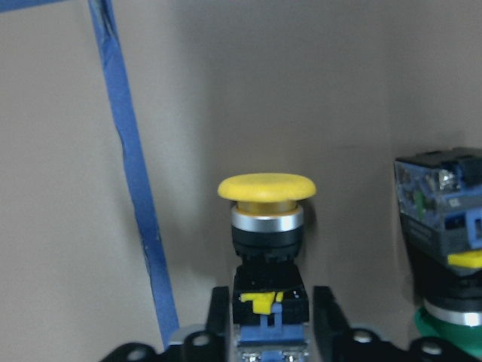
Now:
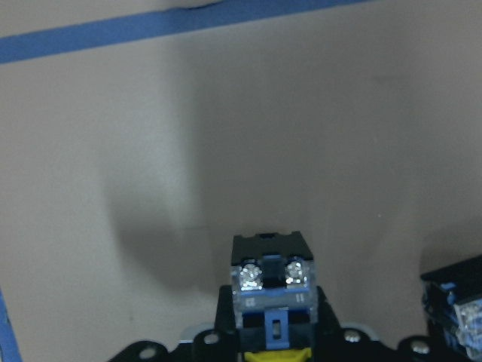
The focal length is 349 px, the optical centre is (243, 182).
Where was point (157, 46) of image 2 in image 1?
out of view
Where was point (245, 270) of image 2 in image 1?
moved
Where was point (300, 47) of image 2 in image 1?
out of view
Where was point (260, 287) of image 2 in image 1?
moved
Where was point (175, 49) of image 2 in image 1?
out of view
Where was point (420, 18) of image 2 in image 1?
out of view
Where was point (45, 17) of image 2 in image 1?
out of view
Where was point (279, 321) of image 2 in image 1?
moved
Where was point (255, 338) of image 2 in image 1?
moved
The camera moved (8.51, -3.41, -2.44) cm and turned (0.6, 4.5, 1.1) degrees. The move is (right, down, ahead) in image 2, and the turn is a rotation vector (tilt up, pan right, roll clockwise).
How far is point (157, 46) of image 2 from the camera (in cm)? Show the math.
Match in image 1: out of view, so can't triangulate
Depth ≈ 16.8 cm
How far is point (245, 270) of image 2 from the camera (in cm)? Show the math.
Match in image 1: it moved, so can't triangulate
Depth ≈ 12.4 cm
